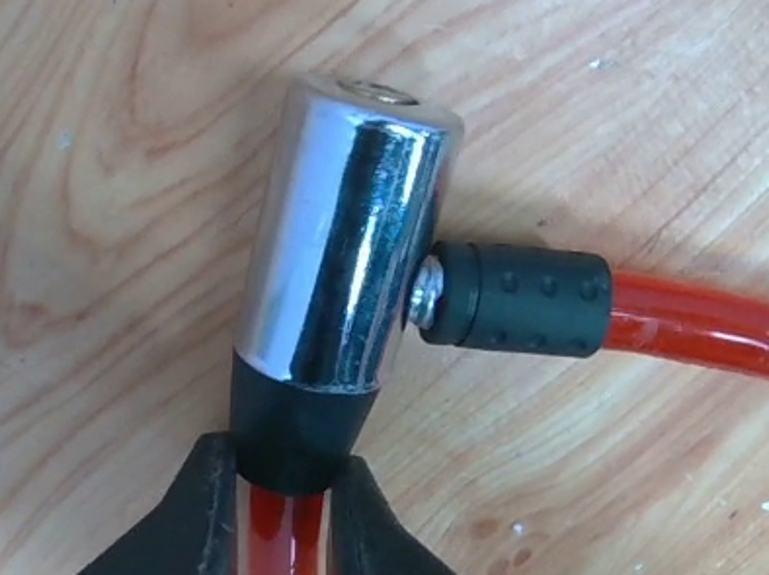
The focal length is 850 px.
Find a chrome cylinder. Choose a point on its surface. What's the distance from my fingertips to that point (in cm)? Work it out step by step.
Where the fingertips would meet: at (288, 466), depth ≈ 14.9 cm
Chrome cylinder: at (365, 139), depth ≈ 10.9 cm
Forward = object depth − fingertip depth = 10.9 − 14.9 = -4.0 cm
Right of the fingertips ≈ 1.0 cm
Down from the fingertips ≈ -4.7 cm
Straight-line distance = √(forward² + right² + down²) = √((-4.0)² + 1.0² + (-4.7)²) = 6.3 cm
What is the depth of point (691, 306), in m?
0.137
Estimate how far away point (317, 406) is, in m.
0.124
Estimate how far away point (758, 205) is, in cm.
13.9
